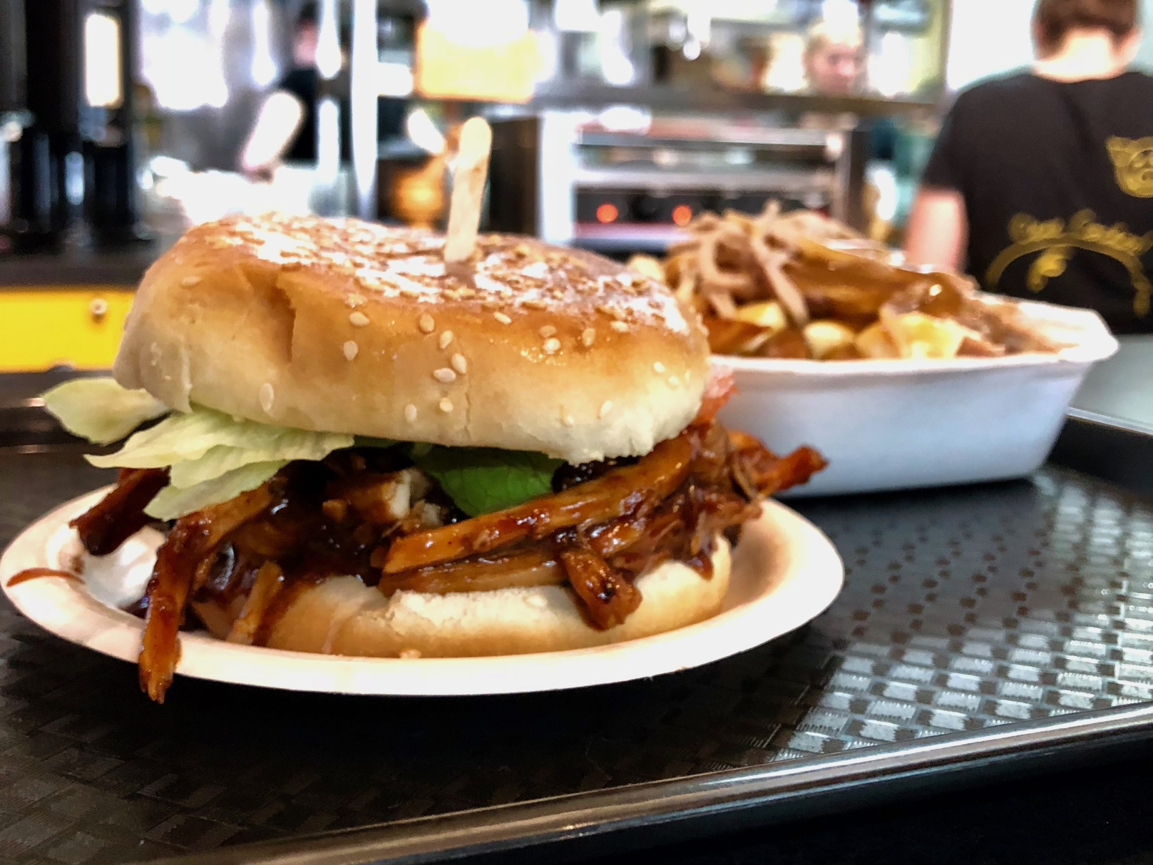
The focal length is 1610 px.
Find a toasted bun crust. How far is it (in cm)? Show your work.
Position in the image: (414, 337)
Edge pixels: (133, 309), (705, 369)
Size in pixels = √((705 - 133)² + (369 - 309)²) = 575 px
Physical size ≈ 10.6 cm
Distance = focal length · physical size / size in pixels = 1610 · 10.6 / 575 = 29.7 cm
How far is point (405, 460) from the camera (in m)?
0.311
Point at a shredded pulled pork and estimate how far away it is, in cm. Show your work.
Position in the image: (444, 541)
Edge pixels: (87, 547), (819, 466)
Size in pixels = √((819 - 87)² + (547 - 466)²) = 736 px
Physical size ≈ 13.8 cm
Distance = focal length · physical size / size in pixels = 1610 · 13.8 / 736 = 30.2 cm
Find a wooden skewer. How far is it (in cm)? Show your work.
Position in the image: (467, 189)
Edge pixels: (457, 261), (478, 118)
Size in pixels = √((478 - 457)² + (261 - 118)²) = 145 px
Physical size ≈ 3.0 cm
Distance = focal length · physical size / size in pixels = 1610 · 3.0 / 145 = 33.3 cm
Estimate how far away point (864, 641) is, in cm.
31.9
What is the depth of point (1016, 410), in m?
0.423
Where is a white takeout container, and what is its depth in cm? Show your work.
Position in the image: (920, 408)
Edge pixels: (723, 422), (1114, 349)
Size in pixels = √((1114 - 723)² + (422 - 349)²) = 398 px
Physical size ≈ 10.2 cm
Distance = focal length · physical size / size in pixels = 1610 · 10.2 / 398 = 41.3 cm
